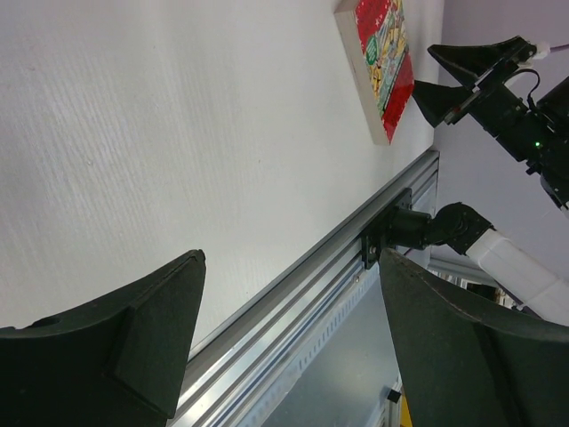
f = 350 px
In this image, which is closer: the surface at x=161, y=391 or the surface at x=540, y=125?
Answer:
The surface at x=161, y=391 is nearer.
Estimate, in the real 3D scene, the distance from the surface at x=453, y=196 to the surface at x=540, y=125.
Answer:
About 376 mm apart.
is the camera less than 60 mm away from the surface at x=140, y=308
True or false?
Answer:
False.
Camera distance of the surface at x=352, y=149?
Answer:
Close to 446 mm.
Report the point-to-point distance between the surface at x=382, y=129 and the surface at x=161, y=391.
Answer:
Roughly 441 mm in a straight line.
